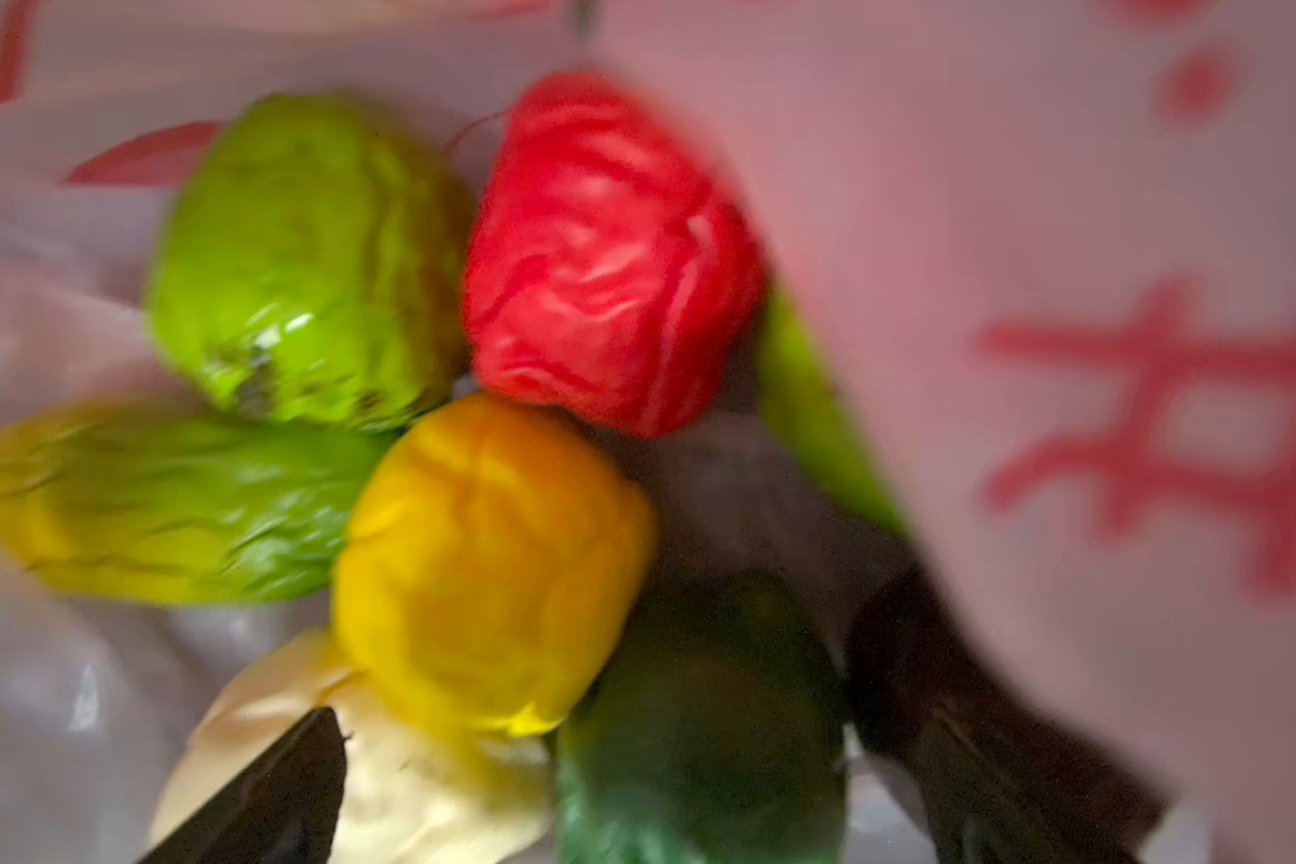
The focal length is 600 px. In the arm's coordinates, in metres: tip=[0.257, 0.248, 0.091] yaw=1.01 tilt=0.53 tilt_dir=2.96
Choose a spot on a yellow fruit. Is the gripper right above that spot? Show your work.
Yellow fruit: pixel (502, 535)
Where the gripper would land: (646, 675)
Error right in the image ≈ -0.028 m
Error up in the image ≈ 0.026 m
Image right, in the arm's axes = (cos(yaw), sin(yaw)) = (cos(1.01), sin(1.01)) = (0.532, 0.847)
Image up, in the arm's axes = (-sin(yaw), cos(yaw)) = (-0.847, 0.532)
Move = error right × image right + error up × image up = -0.028 × (0.532, 0.847) + 0.026 × (-0.847, 0.532) = (-0.037, -0.010) m
Goal = tip + move = (0.257, 0.248) + (-0.037, -0.010) = (0.220, 0.238) m
Distance to move = √((-0.037)² + (-0.010)²) = 0.038 m
Lined up (within 0.02 m)? 0.038 ≥ 0.02, so no
